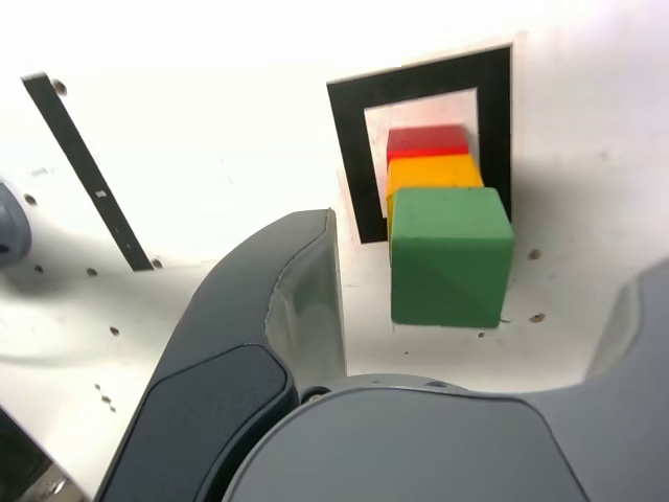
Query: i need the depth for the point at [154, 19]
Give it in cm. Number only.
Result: 22.4
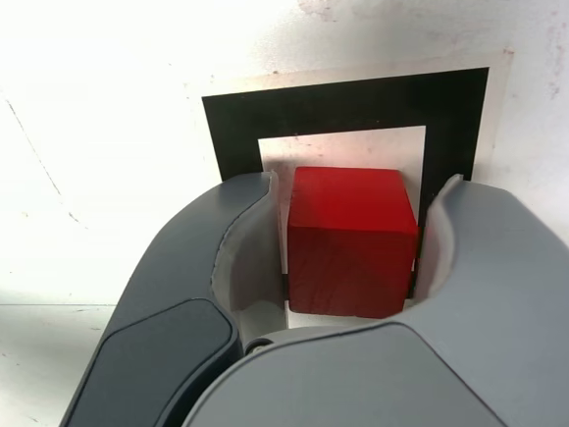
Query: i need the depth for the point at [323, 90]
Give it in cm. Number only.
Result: 13.4
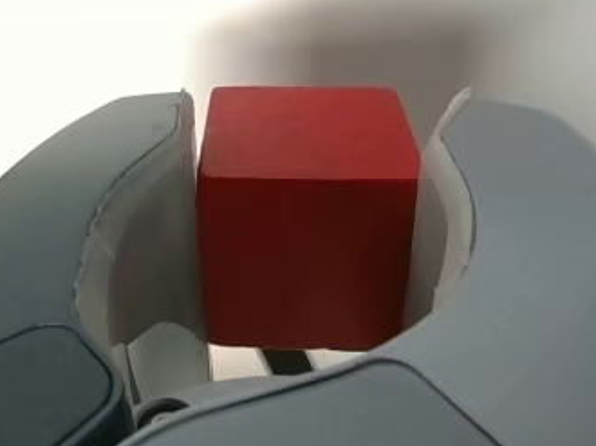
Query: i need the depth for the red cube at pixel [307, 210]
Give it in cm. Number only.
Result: 11.8
